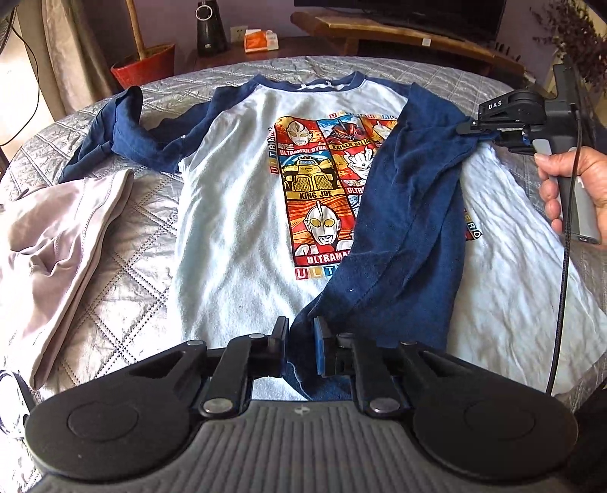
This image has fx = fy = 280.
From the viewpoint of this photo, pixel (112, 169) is 25.5 cm away.
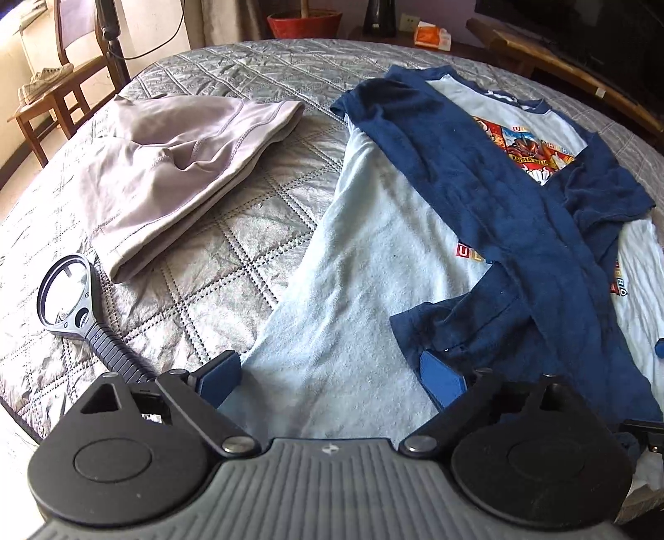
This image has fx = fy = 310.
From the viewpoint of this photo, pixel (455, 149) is 21.9 cm away.
